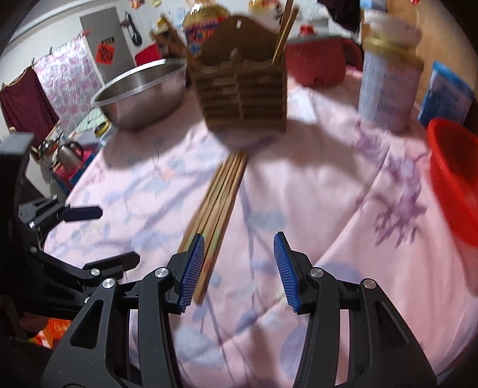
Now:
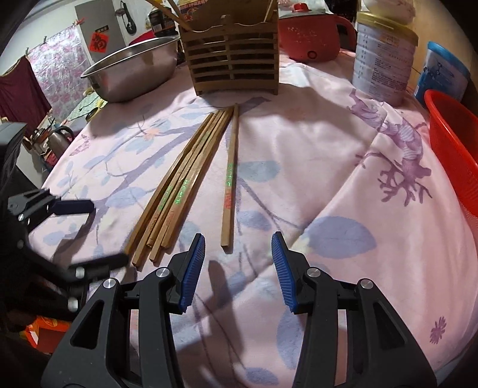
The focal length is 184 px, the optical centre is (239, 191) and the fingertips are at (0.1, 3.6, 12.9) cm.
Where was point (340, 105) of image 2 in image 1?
[345, 142]
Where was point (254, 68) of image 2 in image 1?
[263, 109]
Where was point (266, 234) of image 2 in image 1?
[274, 279]
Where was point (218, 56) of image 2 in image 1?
[228, 94]
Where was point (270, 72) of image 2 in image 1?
[278, 112]
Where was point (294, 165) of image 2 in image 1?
[300, 215]
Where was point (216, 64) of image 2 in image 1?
[226, 103]
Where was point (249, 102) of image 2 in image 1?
[258, 143]
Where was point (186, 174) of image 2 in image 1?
[205, 223]
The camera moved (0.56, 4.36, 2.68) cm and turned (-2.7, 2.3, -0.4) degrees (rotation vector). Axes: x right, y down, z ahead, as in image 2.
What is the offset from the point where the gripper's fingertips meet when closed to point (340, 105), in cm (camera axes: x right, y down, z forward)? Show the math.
Same point in image 1: (345, 142)
Lens distortion: too large to triangulate
Depth ≈ 23.0 cm
Right of the camera ≈ 15.5 cm
Down from the camera ≈ -13.1 cm
From the fingertips = (right, down, depth) − fingertips = (15.5, -13.1, 23.0) − (0.1, 3.6, 12.9) = (15.4, -16.7, 10.1) cm
Between the fingers? no
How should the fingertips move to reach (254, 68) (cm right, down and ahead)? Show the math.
Same point in image 1: (263, 109)
Lens distortion: too large to triangulate
Depth ≈ 22.9 cm
Right of the camera ≈ 2.2 cm
Down from the camera ≈ -18.2 cm
From the fingertips = (right, down, depth) − fingertips = (2.2, -18.2, 22.9) − (0.1, 3.6, 12.9) = (2.1, -21.8, 10.0) cm
Between the fingers? no
